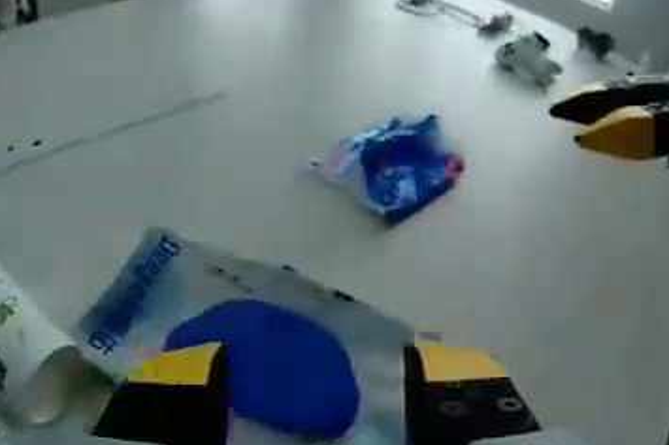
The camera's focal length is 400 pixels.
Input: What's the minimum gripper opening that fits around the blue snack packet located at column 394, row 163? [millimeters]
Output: 81 millimeters
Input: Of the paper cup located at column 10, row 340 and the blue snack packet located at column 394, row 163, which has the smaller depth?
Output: The paper cup
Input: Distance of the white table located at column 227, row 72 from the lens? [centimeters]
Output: 52.4 centimeters
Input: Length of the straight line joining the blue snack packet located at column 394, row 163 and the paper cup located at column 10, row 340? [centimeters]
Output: 32.7 centimeters
